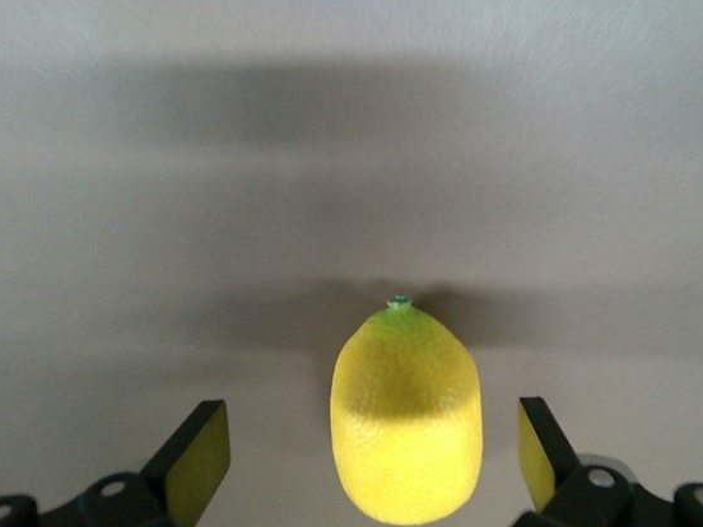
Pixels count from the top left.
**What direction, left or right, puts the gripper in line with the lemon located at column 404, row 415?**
Pretty sure it's right.

